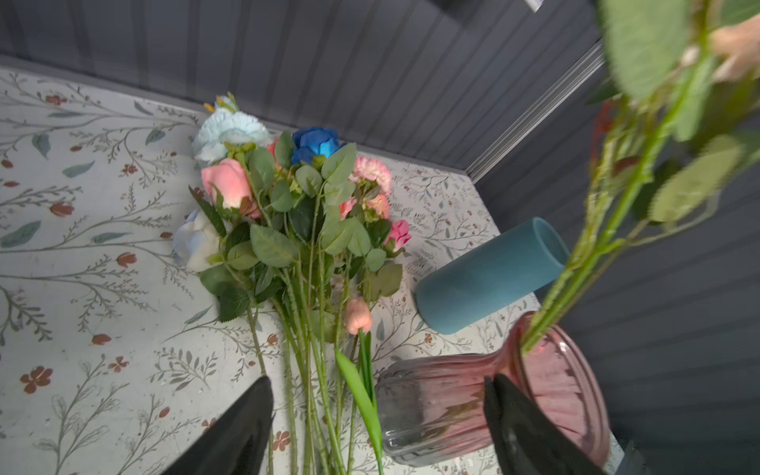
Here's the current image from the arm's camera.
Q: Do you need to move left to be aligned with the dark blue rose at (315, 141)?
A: yes
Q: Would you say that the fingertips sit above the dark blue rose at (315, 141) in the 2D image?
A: no
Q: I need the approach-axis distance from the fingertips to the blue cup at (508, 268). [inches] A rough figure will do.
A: 8in
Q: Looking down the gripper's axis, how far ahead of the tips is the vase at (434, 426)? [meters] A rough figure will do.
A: 0.09m
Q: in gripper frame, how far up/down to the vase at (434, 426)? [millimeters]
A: 173mm down
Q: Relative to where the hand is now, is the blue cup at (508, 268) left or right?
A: right
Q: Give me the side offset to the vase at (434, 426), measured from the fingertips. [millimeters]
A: 51mm right
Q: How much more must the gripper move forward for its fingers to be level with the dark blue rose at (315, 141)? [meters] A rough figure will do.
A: 0.27m
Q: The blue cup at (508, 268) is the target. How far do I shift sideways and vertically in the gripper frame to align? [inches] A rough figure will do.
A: 6in right and 4in down
